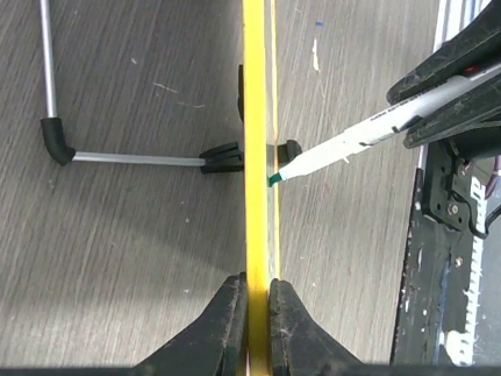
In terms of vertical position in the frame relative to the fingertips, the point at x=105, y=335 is further down.
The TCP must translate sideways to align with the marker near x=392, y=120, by 5.0 centimeters to the right.
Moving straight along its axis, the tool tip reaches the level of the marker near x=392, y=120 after 6.6 centimeters.
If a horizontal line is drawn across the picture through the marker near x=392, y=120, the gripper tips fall below it.
